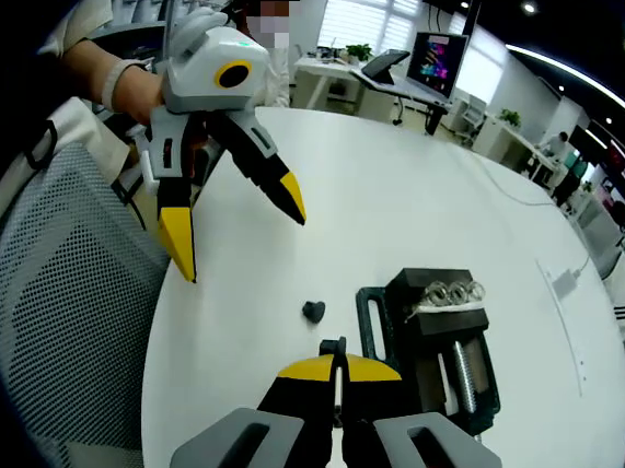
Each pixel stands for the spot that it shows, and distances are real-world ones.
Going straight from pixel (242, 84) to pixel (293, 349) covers 20.9 centimetres.
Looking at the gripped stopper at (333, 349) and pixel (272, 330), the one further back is pixel (272, 330).
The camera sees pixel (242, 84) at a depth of 14.6 centimetres.
